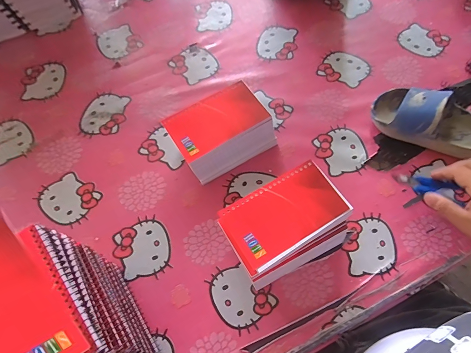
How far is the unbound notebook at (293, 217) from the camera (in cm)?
36.0
